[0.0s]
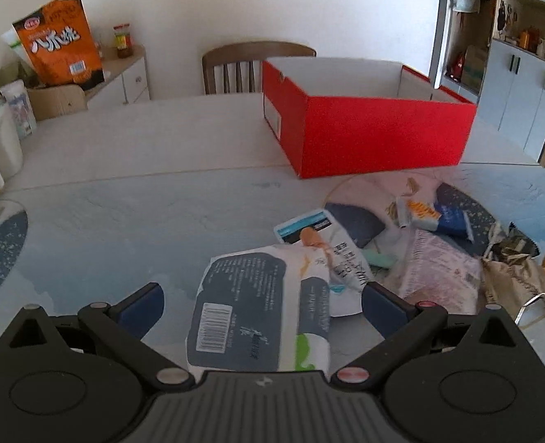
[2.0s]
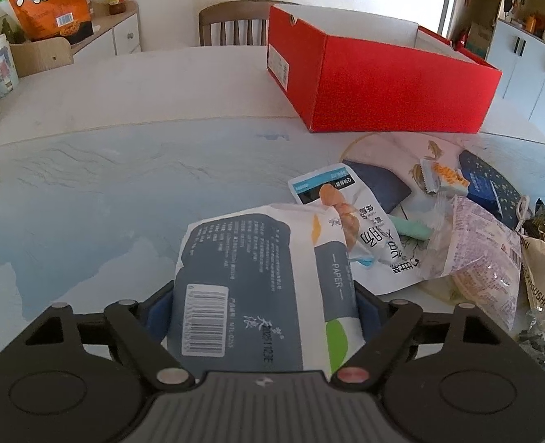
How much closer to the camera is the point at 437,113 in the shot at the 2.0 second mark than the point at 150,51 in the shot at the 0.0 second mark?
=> 0.711 m
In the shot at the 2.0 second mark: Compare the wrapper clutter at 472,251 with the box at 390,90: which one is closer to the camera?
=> the wrapper clutter
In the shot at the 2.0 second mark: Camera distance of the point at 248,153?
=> about 0.286 m
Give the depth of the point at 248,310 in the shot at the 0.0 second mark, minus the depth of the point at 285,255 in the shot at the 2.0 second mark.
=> 0.049 m
